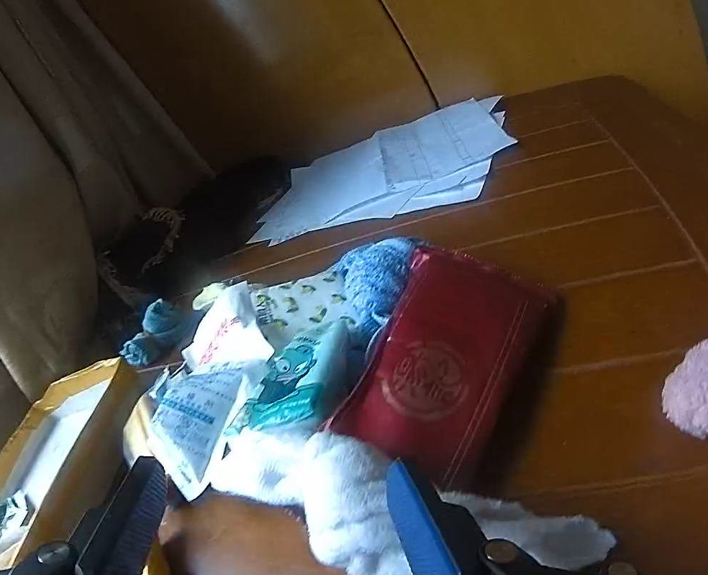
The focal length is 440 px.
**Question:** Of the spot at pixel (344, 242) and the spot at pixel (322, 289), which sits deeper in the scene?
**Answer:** spot at pixel (344, 242)

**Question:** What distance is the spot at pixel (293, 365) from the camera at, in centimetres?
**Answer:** 22.3

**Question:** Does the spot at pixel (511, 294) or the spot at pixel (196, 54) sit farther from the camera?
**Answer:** spot at pixel (196, 54)

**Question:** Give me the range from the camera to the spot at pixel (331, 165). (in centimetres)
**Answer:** 60.9

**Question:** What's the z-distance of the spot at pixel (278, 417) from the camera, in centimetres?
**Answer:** 18.8

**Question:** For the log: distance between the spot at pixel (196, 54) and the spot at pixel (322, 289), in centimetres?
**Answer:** 53.2

